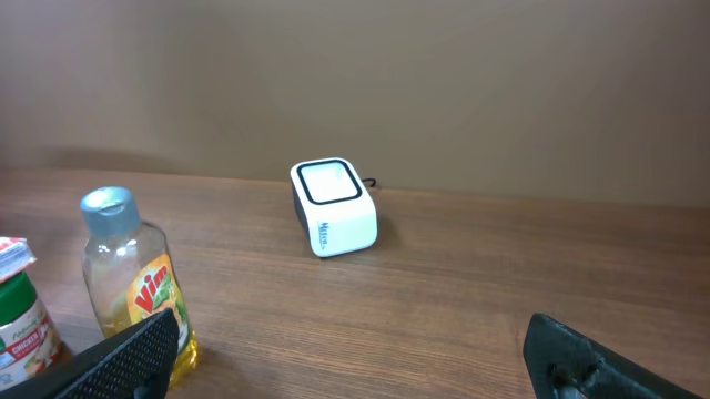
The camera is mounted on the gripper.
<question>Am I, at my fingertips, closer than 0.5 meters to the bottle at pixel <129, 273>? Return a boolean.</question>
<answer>true</answer>
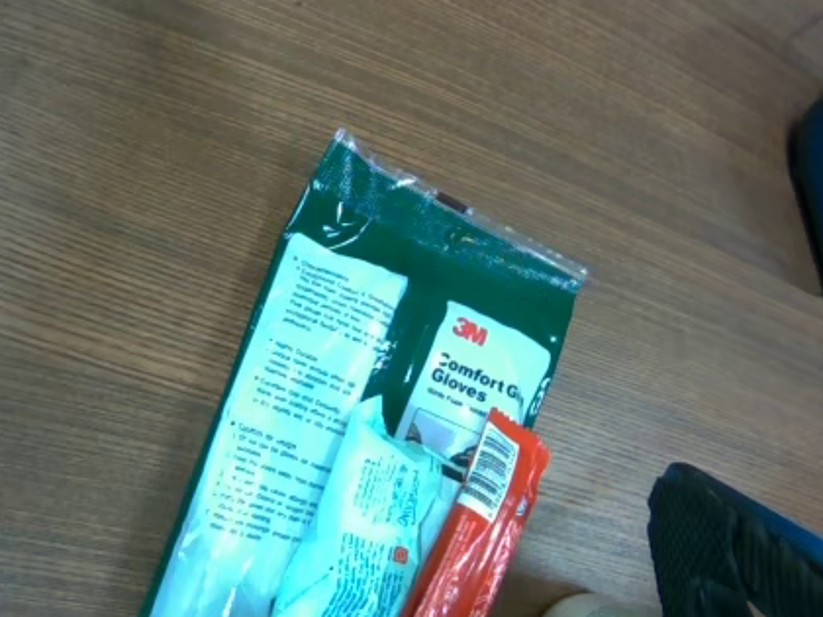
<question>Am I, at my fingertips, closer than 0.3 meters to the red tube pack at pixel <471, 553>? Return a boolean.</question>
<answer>true</answer>
